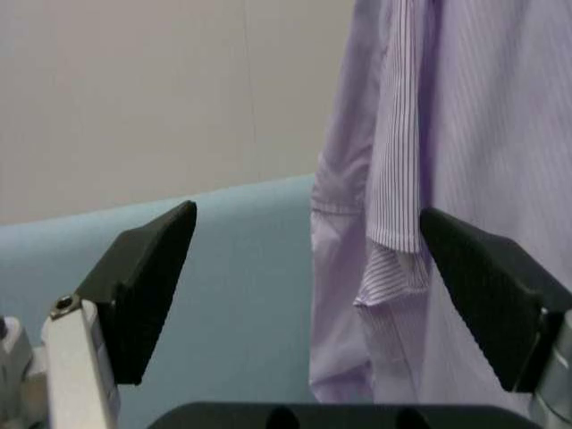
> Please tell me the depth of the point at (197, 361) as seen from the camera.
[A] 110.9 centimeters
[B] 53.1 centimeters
B
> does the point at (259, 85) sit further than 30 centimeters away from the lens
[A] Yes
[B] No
A
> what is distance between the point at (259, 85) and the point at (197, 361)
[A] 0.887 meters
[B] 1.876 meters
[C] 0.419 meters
C
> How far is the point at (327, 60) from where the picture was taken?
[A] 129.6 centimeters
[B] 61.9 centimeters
B
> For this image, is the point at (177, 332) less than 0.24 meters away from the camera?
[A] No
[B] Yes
A
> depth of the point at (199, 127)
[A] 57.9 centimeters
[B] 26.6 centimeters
A
